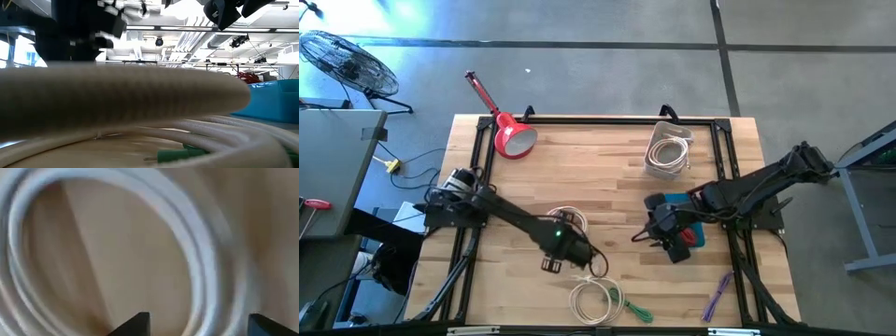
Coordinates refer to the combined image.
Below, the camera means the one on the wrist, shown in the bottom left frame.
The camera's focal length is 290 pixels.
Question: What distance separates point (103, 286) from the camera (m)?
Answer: It's 0.174m away.

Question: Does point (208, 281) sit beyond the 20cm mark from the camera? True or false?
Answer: False

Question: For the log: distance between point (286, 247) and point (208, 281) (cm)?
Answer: Roughly 4.3cm.

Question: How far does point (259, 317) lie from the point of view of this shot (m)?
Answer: Roughly 0.097m from the viewpoint.

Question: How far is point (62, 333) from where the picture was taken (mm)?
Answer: 195mm, roughly.

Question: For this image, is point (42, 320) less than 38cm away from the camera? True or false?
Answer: True

